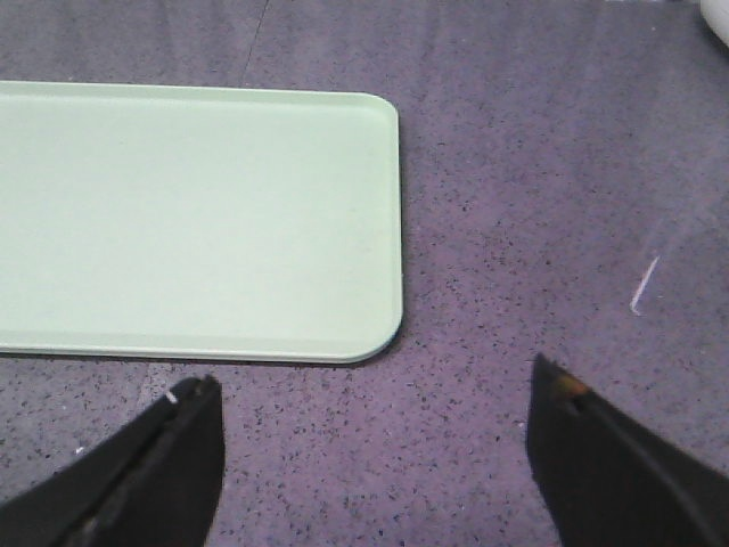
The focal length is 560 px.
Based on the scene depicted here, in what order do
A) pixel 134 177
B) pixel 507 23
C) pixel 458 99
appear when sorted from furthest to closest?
pixel 507 23 → pixel 458 99 → pixel 134 177

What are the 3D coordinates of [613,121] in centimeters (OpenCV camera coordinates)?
(20.9, -11.5, 46.8)

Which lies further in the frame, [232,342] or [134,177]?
[134,177]

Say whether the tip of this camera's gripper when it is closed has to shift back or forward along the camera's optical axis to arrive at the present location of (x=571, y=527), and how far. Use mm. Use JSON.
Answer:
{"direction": "back", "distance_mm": 20}

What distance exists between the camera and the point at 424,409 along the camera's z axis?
290mm

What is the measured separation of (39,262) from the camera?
1.153ft

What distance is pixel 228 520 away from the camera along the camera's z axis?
9.99 inches

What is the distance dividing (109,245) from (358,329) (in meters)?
0.172

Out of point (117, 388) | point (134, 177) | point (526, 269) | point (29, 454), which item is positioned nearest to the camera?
point (29, 454)

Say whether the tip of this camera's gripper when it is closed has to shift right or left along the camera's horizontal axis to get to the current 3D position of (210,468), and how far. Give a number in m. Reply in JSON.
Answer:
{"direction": "left", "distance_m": 0.032}

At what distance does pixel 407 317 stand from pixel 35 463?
0.202 m

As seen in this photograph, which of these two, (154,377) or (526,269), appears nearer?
(154,377)

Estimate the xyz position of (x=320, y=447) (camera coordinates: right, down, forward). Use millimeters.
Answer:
(-20, 92, 276)

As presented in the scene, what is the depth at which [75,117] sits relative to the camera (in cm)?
45.9

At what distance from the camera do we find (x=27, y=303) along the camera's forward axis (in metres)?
0.330

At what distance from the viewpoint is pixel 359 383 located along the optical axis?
0.985 ft

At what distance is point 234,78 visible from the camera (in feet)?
1.678

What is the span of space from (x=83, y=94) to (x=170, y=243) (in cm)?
20.7

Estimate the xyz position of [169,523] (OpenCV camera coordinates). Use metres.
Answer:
(-0.030, 0.042, 0.090)

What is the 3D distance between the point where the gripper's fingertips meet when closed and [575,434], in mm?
40

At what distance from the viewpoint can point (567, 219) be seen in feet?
1.274

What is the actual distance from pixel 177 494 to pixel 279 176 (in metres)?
0.336

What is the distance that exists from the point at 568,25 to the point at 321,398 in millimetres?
491

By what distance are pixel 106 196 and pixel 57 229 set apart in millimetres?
39

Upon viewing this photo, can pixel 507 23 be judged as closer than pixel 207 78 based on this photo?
No

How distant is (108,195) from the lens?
39.4cm

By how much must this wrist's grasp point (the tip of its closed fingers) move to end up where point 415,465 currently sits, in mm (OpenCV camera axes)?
(23, 67, 154)
